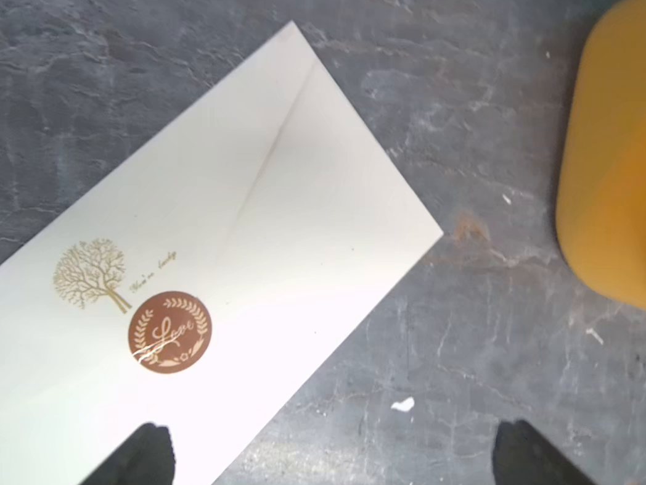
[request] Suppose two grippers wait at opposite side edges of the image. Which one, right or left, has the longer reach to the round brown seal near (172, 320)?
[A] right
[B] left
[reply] A
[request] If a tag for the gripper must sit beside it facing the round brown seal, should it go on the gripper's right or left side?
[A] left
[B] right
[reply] A
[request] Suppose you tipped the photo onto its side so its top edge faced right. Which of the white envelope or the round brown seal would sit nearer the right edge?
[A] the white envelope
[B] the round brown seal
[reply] A
